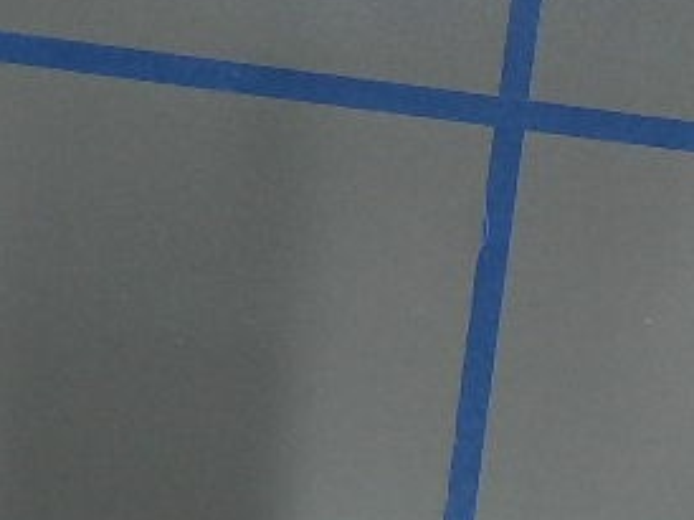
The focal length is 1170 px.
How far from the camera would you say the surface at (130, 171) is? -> Somewhere near 39.5 centimeters.
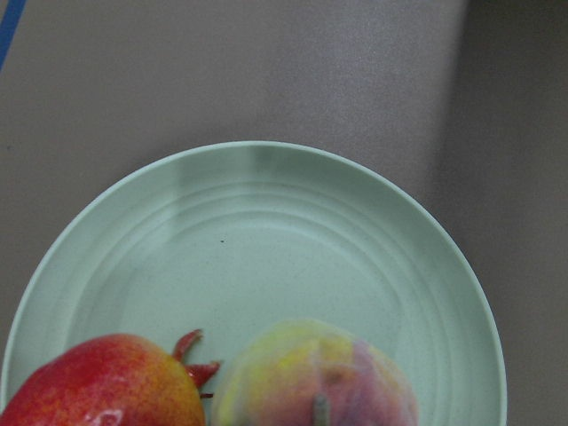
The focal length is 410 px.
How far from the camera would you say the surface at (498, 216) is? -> Somewhere near 22.7 centimeters.
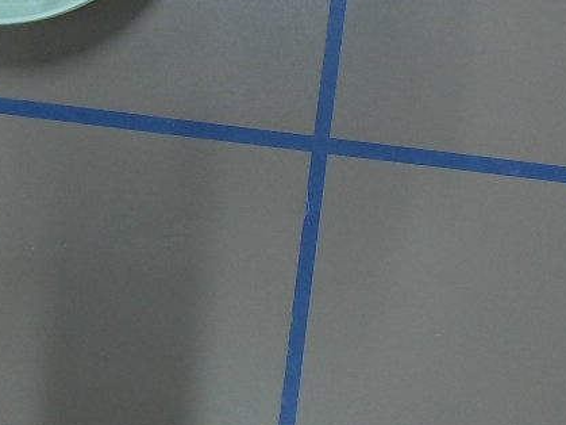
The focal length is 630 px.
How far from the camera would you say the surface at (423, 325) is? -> Somewhere near 38.9 centimeters.
